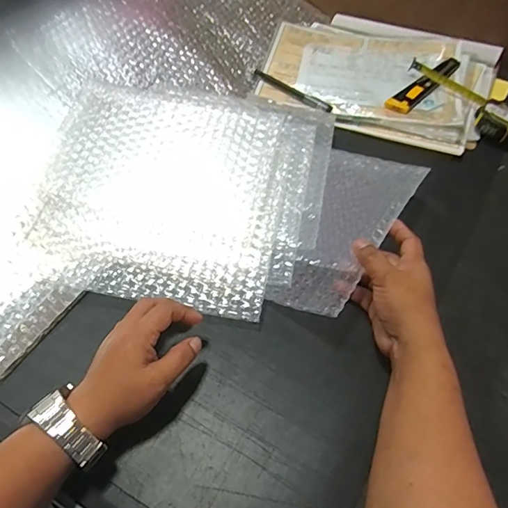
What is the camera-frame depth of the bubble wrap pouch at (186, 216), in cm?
49.5
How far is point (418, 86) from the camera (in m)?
0.66
